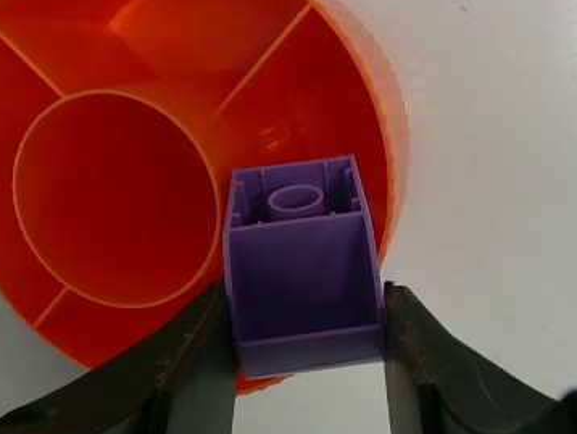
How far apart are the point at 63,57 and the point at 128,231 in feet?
0.208

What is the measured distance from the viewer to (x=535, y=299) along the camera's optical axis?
10.60 inches

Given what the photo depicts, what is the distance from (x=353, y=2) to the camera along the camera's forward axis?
10.20 inches

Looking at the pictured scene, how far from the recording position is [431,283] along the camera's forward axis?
0.281 metres

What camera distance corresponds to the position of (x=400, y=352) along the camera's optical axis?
0.101 m

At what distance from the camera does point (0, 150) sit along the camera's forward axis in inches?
9.02

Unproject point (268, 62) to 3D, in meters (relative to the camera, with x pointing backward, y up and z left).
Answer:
(-0.189, 0.046, 0.006)

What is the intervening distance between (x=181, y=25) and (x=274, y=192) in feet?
0.431

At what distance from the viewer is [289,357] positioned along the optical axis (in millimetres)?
134

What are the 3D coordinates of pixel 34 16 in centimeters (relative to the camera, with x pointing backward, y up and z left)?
(-21.6, 6.6, 8.4)

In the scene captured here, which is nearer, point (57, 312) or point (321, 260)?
point (321, 260)

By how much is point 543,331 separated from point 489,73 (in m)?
0.116

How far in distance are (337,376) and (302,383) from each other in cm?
1.9

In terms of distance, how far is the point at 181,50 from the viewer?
0.261m

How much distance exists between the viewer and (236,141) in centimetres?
18.3

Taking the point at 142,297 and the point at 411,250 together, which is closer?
the point at 142,297

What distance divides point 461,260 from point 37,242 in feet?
0.565

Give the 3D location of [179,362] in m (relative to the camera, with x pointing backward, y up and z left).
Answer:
(-0.096, -0.022, 0.016)

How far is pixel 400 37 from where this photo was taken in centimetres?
25.7

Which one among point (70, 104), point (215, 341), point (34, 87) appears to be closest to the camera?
point (215, 341)

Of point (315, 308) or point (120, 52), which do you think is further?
point (120, 52)

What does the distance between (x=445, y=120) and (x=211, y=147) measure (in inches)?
5.01

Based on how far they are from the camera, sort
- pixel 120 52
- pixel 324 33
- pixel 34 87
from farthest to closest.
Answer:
pixel 120 52
pixel 34 87
pixel 324 33
